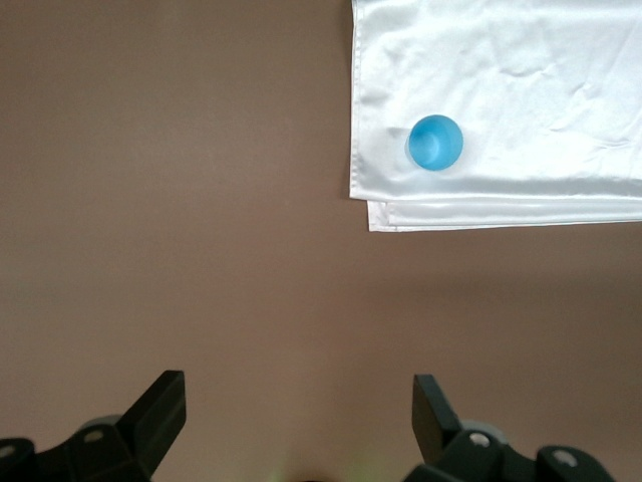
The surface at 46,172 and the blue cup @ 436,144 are 62.4 centimetres apart.
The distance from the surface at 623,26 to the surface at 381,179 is 41.6 centimetres.
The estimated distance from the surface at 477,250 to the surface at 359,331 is 23.7 centimetres.
